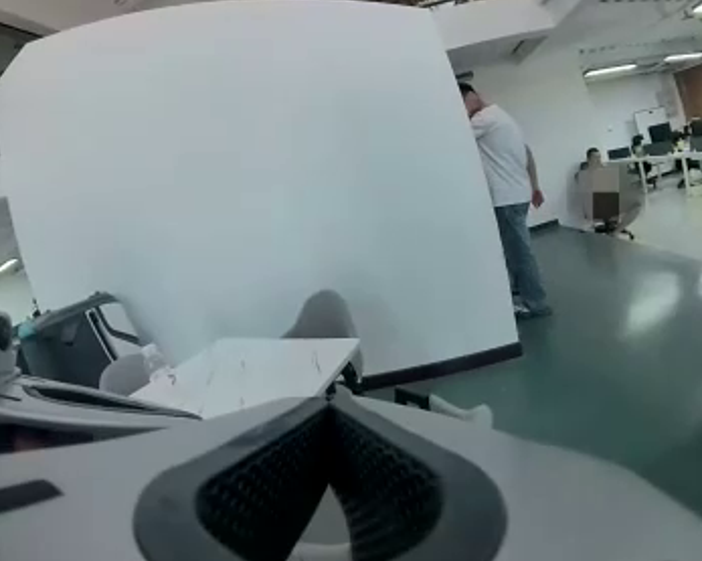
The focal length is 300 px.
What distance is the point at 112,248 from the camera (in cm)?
184.1

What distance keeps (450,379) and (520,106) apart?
398.1cm

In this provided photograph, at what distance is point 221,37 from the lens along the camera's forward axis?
4.619ft

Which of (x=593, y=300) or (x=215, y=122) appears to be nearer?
(x=215, y=122)

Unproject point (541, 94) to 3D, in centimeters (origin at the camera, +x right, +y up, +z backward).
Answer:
(277.1, 258.7, -351.9)

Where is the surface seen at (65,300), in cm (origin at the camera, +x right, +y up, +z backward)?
(-245.0, -23.9, -204.7)

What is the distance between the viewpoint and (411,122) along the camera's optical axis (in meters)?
1.461

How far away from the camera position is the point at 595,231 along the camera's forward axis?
10.530 feet

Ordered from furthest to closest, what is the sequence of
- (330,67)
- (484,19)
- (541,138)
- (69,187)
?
(541,138)
(484,19)
(69,187)
(330,67)

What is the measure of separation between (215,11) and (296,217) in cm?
143.4

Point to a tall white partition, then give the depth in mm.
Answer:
(255, 179), 1617 mm

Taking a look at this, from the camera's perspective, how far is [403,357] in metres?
1.809

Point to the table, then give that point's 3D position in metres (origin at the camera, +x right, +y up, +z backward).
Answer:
(243,371), at (-0.329, -0.287, -0.906)

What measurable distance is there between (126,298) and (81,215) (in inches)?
29.29

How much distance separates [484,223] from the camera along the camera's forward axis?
1.560 metres

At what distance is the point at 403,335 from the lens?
177.1 cm

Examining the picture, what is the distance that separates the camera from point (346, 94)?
1.450m

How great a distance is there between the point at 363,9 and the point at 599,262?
287.6 centimetres

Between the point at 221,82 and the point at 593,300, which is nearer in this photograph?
the point at 221,82
